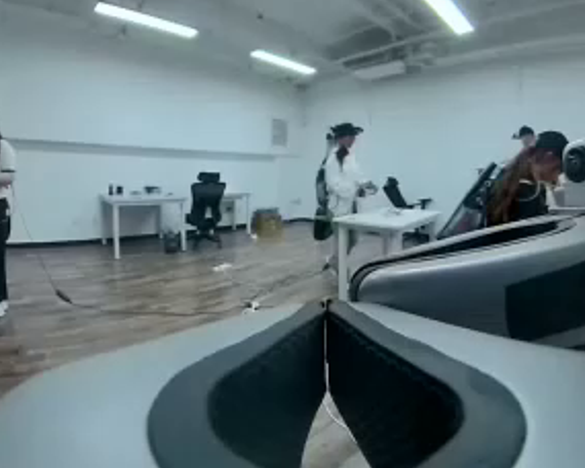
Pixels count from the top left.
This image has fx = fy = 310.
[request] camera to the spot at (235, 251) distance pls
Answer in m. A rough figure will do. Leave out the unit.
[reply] 4.55
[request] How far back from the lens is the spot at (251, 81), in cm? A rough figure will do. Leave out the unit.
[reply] 553
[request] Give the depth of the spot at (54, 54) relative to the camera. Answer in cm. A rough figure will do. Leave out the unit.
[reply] 333
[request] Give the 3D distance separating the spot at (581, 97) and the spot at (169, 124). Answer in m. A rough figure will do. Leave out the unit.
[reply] 6.13
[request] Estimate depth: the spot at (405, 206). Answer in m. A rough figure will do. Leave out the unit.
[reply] 4.88
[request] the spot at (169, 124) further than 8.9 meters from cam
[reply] no
